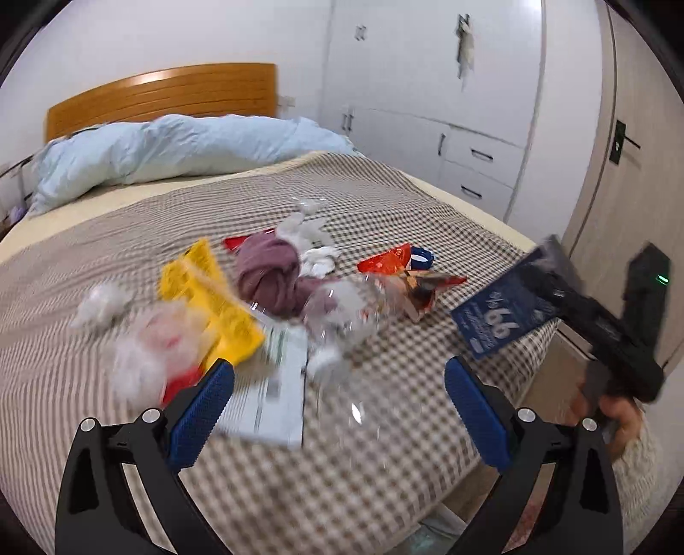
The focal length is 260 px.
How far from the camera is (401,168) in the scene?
1.454 metres

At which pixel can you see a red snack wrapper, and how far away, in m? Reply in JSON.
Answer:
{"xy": [406, 278], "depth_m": 0.290}

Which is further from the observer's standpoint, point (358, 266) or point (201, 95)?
point (201, 95)

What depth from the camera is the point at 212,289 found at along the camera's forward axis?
24.5 centimetres

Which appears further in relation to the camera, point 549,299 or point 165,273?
point 165,273

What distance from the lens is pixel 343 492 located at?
0.473ft

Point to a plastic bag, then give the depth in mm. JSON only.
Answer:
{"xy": [150, 350], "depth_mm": 162}

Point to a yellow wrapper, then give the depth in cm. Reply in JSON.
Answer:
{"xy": [214, 299], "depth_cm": 23.4}

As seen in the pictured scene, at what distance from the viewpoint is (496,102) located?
816 millimetres

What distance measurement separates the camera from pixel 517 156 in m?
0.864

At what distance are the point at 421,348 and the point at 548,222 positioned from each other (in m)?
1.073

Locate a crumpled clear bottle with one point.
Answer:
[342,308]

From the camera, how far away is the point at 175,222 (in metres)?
0.445

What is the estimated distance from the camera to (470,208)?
0.712 meters

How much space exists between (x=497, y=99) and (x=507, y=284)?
1.199 metres

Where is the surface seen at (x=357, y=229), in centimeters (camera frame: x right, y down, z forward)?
(3.4, -10.5, 47.0)

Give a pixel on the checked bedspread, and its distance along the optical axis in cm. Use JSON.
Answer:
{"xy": [385, 427], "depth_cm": 19.0}

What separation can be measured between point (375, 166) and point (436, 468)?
2.726 feet

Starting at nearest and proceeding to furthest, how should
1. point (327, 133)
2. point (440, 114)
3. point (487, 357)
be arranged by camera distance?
point (487, 357) < point (327, 133) < point (440, 114)

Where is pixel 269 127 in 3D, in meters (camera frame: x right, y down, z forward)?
(-0.242, -0.562, 0.784)

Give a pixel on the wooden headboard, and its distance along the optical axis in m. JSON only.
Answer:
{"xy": [163, 94], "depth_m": 1.071}

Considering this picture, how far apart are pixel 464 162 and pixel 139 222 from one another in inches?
53.07

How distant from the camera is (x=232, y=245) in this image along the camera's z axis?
32.0cm
